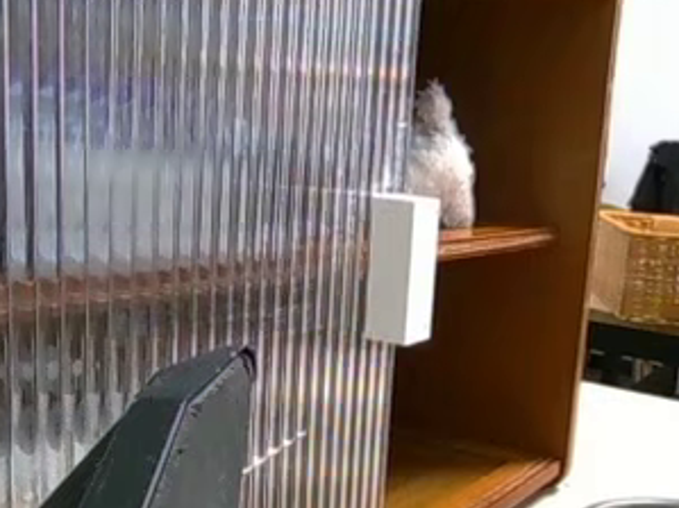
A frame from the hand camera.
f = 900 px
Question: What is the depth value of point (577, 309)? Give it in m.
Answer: 0.548

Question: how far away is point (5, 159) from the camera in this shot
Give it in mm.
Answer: 245

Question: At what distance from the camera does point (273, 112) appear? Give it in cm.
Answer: 32.6

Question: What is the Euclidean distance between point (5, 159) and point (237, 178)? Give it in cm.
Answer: 8.6

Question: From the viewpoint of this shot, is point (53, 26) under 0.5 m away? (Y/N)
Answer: Y

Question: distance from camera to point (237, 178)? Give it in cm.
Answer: 31.4

